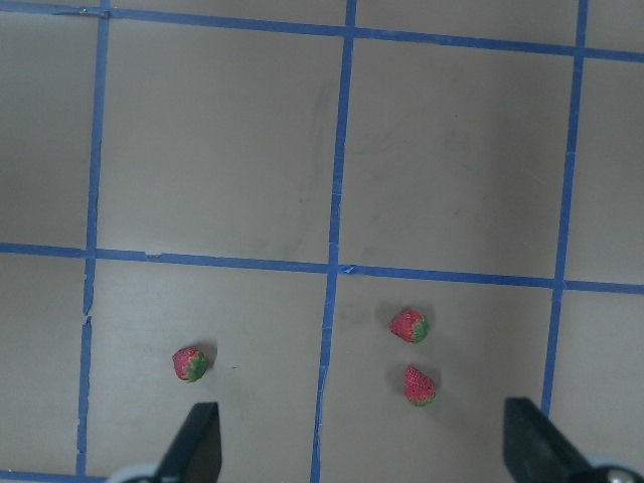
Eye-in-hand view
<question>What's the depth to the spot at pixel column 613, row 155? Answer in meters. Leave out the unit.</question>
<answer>0.480</answer>
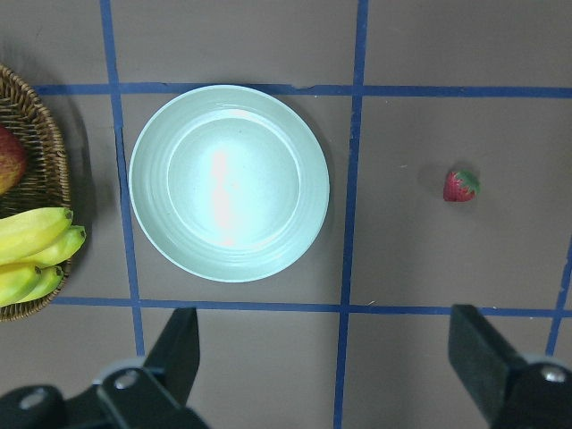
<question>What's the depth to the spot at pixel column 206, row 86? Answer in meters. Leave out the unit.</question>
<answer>0.406</answer>
